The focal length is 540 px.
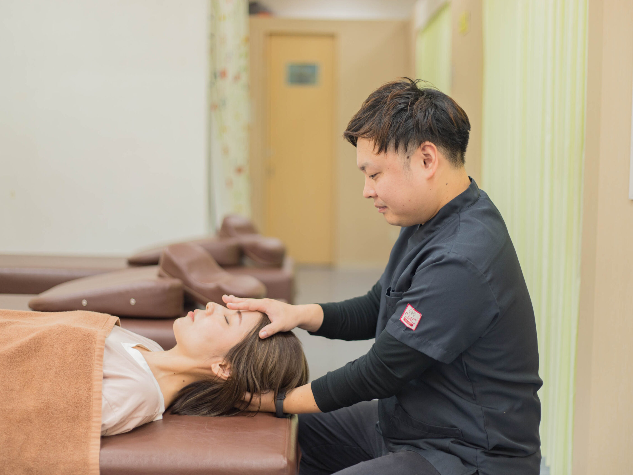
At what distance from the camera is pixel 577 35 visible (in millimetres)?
1631

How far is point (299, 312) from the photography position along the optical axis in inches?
53.4

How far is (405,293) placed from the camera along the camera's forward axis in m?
1.11

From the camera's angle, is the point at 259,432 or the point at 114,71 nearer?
the point at 259,432

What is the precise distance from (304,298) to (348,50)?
2984 mm

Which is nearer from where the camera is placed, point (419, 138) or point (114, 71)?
point (419, 138)

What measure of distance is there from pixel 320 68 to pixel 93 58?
2759mm

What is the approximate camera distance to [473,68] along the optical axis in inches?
105

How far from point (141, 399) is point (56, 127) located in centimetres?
323

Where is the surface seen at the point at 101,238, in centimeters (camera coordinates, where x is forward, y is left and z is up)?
(387, 154, -1)

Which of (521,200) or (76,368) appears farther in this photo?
(521,200)

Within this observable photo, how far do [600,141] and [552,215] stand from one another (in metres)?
0.37

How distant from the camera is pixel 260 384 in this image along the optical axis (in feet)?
4.12

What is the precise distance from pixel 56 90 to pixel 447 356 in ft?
12.0

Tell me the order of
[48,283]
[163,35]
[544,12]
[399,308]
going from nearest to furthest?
[399,308] → [544,12] → [48,283] → [163,35]

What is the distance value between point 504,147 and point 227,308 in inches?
56.1

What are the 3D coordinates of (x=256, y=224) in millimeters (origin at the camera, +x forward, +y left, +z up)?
(6004, 665, 139)

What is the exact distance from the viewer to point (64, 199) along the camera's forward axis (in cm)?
386

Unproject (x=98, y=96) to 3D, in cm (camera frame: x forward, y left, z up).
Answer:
(378, 153, 99)

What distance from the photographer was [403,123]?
1.14 m

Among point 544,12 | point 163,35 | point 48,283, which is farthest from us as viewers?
point 163,35

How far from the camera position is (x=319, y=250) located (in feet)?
20.1

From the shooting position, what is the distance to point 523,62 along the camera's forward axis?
2023 millimetres
